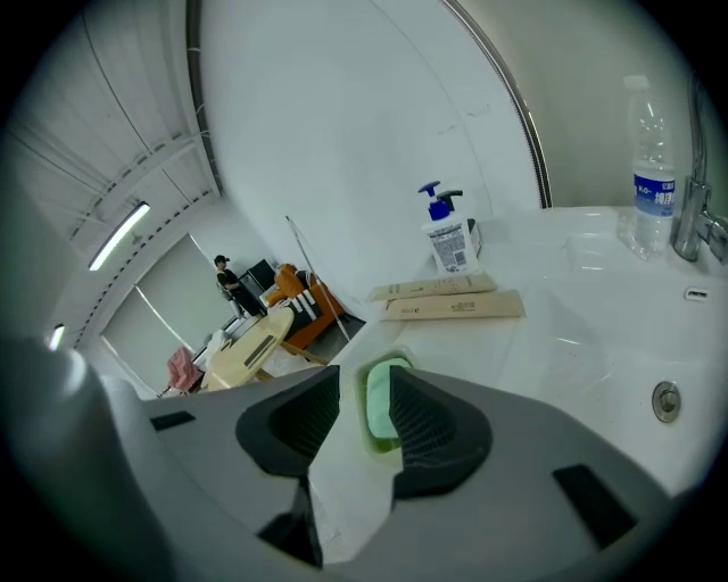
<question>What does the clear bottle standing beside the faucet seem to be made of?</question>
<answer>Clear plastic</answer>
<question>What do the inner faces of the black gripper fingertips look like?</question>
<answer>They have a fine ridged or grid-like texture.</answer>
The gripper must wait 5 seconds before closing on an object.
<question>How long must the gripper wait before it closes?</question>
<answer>5 seconds</answer>
<question>I need to know if the pump bottle at (446, 240) is closer than 0.6 m to the camera.</question>
<answer>Yes</answer>
<question>What's the distance to pixel (205, 288) from the camera position (m)?</question>
<answer>I'd say 2.83 m.</answer>
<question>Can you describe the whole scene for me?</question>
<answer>A gripper is held over a white sink counter, with its black fingertips on either side of a green bar in a soap dish. Pump dispensers, two flat tan packets and a clear bottle with a blue label are also on the counter, near a faucet. In the background there is a room with a light-coloured table, some orange items and a person in dark clothes.</answer>
